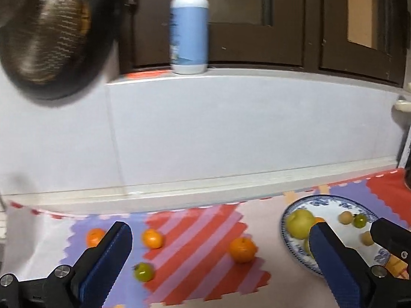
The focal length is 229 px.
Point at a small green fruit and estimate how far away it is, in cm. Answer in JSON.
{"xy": [145, 272], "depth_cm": 27.2}
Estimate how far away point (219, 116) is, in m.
0.368
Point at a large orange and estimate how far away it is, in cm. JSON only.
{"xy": [242, 249], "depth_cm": 30.7}
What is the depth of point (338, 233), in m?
0.359
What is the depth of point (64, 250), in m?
0.304
